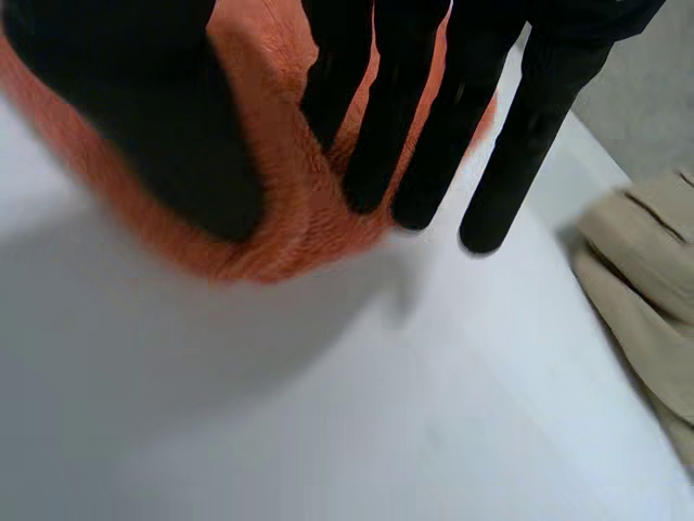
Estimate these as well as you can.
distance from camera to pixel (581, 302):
10.7 in
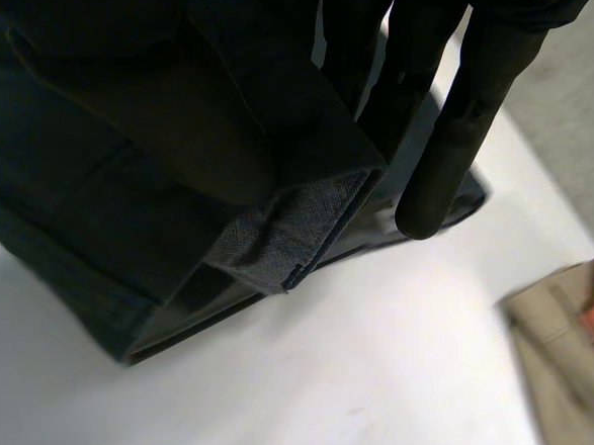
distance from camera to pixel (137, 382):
5.7 in
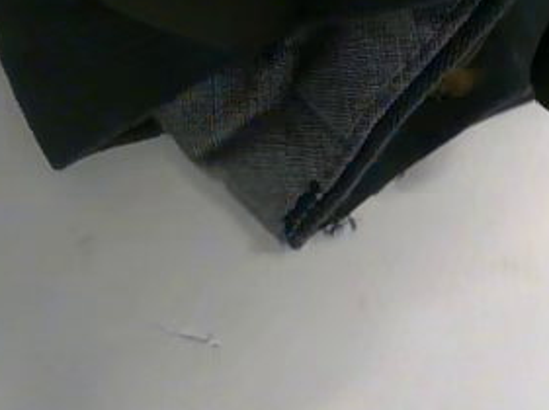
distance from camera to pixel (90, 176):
5.1 in
